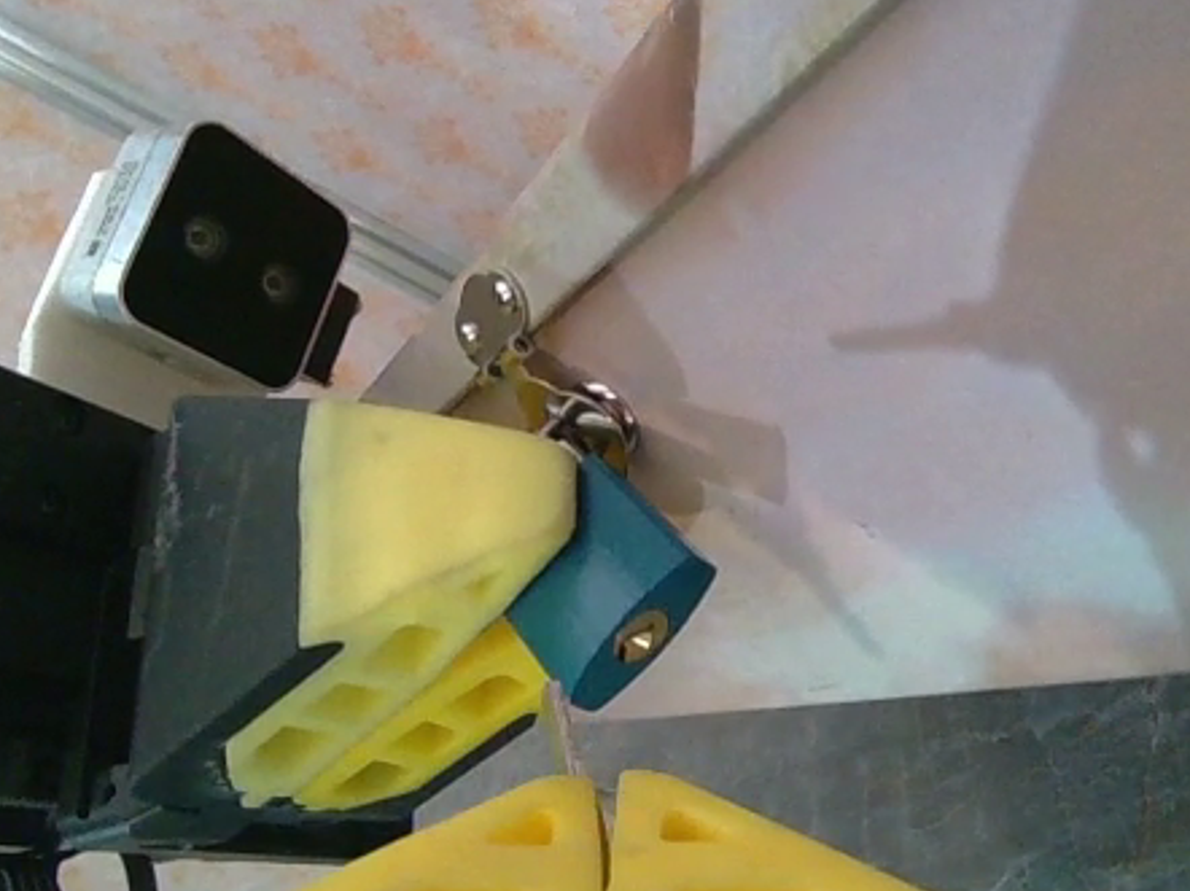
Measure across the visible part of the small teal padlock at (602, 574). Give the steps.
True span: about 2.4 cm
Edges: (530, 647), (661, 516)
Apparent span = sqrt((661 - 530)^2 + (647 - 516)^2) = 185 px
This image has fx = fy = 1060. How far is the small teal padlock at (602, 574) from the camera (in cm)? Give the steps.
Distance = focal length * true span / apparent span = 1060 * 2.4 / 185 = 13.8 cm
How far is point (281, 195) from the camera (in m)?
0.206
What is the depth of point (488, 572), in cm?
13.5
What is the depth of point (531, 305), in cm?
16.7
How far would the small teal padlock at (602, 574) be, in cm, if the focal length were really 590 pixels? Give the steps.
Distance = focal length * true span / apparent span = 590 * 2.4 / 185 = 7.7 cm
